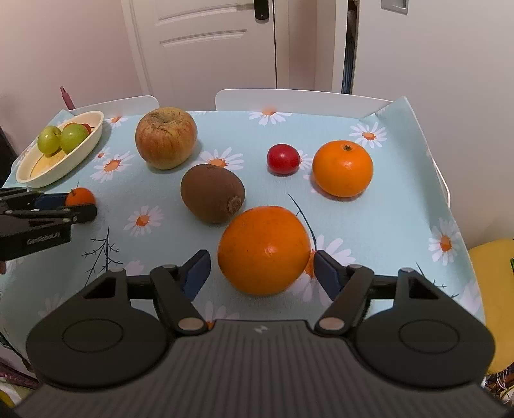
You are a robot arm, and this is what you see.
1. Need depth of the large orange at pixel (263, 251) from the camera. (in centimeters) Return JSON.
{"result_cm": 11.6}
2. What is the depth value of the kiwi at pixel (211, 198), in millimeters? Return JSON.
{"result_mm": 188}
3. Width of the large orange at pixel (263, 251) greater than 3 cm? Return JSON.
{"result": true}
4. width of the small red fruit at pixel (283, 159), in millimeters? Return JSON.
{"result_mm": 34}
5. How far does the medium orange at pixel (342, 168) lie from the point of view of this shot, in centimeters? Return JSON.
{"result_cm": 19.6}
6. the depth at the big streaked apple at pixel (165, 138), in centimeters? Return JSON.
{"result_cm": 22.3}
